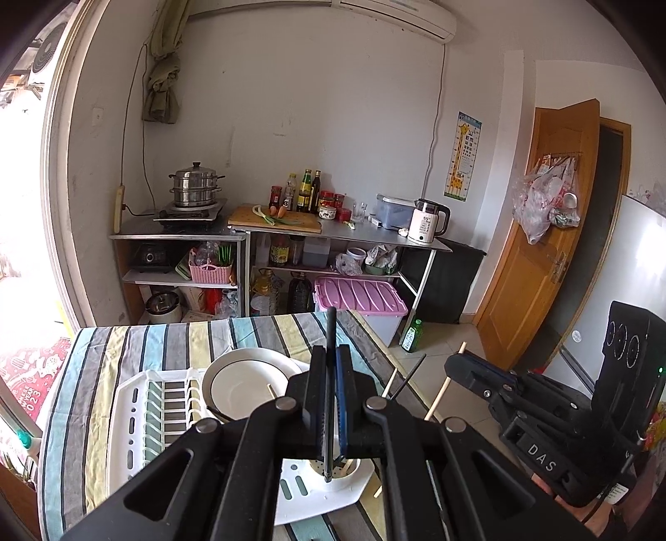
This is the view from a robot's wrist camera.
Camera distance of the black chopstick at x=331, y=333 in feet?
0.4ft
hey which is further back, the kettle at x=429, y=221 or the white plate at x=246, y=383
the kettle
Find the distance between the pink-lidded bin at x=358, y=296 and the camera. Report lengths in feet.
5.0ft
Range to the striped cloth at x=167, y=337 in feet?
1.5ft
Can you see whether the white dish rack at x=137, y=416 or the cutting board at x=301, y=225 is farther from the camera?
the cutting board
Depth-wise, the green bottle at x=412, y=335 or the surface at x=295, y=323: which comes first?
the surface at x=295, y=323
Tell me which of the surface at x=352, y=157 and the steamer pot at x=196, y=187 sits nearer to the lens.
the steamer pot at x=196, y=187
